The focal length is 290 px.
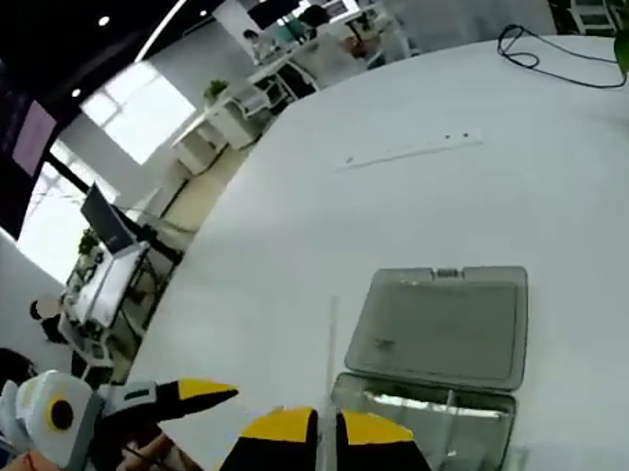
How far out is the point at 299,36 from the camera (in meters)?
2.87

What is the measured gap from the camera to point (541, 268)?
0.758 feet

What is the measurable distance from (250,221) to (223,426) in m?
0.43

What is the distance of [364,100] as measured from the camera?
75.5cm

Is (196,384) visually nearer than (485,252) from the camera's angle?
Yes

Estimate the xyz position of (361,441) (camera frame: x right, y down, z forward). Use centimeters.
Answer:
(1.5, 6.6, 7.6)

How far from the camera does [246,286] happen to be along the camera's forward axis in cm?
49.8

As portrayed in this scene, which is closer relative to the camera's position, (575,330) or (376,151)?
(575,330)

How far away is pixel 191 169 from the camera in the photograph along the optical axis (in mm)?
4656

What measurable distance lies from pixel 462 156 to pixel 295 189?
1.127 ft

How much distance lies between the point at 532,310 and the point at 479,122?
14.03 inches

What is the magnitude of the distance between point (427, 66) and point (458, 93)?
0.26 metres

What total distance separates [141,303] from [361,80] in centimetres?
296.7

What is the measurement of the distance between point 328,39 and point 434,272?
71.31 inches

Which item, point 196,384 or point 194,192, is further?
point 194,192

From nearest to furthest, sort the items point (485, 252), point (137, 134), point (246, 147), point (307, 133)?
point (485, 252) < point (307, 133) < point (246, 147) < point (137, 134)

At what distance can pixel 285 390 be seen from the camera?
1.038 feet

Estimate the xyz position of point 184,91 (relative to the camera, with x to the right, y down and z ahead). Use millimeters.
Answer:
(-2512, -2887, 4833)

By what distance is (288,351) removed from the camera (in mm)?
354

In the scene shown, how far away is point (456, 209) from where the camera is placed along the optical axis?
13.59 inches

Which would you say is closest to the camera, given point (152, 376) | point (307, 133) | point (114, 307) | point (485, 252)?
point (485, 252)

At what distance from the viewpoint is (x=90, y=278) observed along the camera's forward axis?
2181 mm

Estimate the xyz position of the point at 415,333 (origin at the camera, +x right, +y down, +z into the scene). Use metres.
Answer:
(0.094, 0.089, 0.249)
